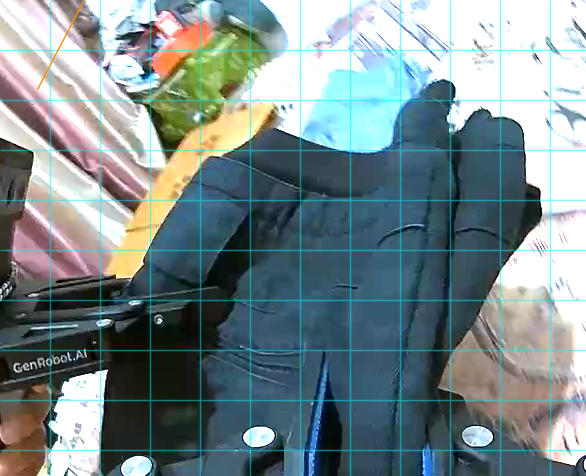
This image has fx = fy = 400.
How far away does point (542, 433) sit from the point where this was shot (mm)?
It's roughly 159 millimetres from the lens.
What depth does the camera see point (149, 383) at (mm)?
It's 180 millimetres away.
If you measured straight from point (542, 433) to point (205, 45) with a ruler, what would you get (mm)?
The distance is about 1715 millimetres.
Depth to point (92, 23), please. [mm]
Approximately 1719 millimetres.
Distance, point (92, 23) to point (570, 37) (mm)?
My estimate is 2164 millimetres.
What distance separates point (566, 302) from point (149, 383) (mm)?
Approximately 248 millimetres.
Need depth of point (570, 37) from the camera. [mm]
Around 372 millimetres.
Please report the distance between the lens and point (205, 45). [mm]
Depth: 1519 millimetres.
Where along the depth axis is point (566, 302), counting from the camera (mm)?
Estimated at 205 millimetres.
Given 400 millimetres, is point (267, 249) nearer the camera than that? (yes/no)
yes
